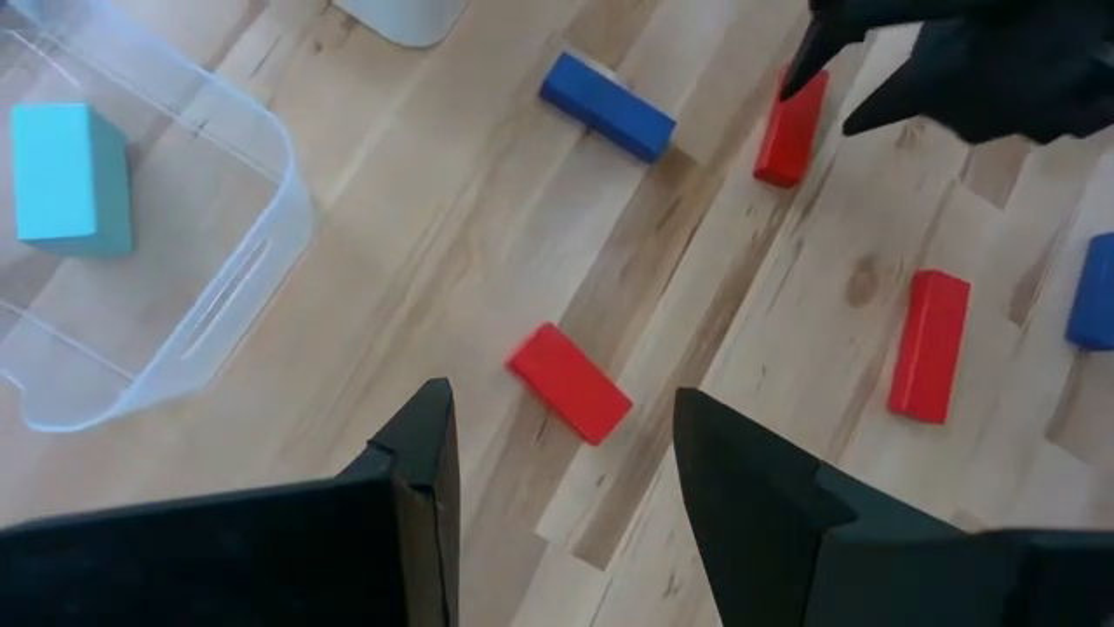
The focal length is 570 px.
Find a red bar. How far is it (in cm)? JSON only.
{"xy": [794, 115], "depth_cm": 33.4}
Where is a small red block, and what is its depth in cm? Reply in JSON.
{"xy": [550, 364], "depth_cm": 28.2}
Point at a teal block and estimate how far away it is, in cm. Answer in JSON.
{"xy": [67, 141], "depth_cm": 24.3}
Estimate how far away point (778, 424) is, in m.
0.33
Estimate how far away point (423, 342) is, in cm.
29.7
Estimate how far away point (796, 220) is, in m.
0.34
